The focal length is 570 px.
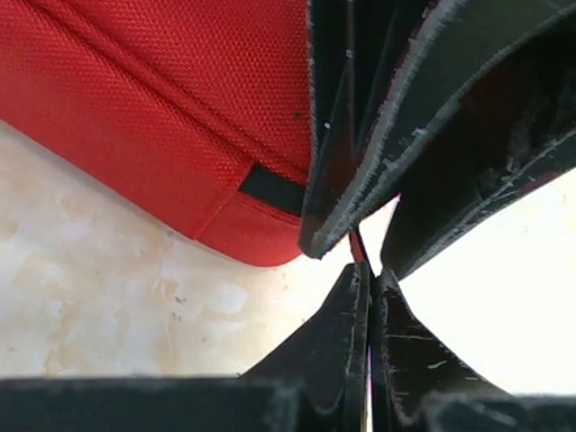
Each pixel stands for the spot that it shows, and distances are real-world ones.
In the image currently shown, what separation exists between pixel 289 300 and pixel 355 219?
0.115m

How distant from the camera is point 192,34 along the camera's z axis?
171 mm

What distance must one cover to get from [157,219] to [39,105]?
2.73 inches

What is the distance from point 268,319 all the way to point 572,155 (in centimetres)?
15.6

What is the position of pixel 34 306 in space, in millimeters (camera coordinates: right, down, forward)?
(-94, 34, 226)

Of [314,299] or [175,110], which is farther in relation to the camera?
[314,299]

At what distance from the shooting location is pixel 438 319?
0.909 feet

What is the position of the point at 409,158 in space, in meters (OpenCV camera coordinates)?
(0.029, -0.014, 0.132)

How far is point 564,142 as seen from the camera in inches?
4.88

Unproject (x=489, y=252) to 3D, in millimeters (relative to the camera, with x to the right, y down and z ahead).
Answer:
(110, 20, 298)

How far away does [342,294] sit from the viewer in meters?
0.120

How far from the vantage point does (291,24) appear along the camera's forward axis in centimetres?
18.3

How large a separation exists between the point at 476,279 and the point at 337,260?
80 millimetres

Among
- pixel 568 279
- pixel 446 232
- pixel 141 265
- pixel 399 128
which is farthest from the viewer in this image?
pixel 568 279

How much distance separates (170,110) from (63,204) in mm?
92

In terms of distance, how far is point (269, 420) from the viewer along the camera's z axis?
33 millimetres

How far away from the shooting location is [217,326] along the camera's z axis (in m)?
0.244

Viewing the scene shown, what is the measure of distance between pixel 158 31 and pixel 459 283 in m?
0.195

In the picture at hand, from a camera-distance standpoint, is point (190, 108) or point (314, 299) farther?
point (314, 299)

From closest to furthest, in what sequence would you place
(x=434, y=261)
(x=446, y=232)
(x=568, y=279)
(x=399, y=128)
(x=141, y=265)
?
(x=399, y=128)
(x=446, y=232)
(x=141, y=265)
(x=434, y=261)
(x=568, y=279)

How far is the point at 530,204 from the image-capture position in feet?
1.038

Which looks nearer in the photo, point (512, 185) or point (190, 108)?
point (512, 185)

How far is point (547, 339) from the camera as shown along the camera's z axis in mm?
295
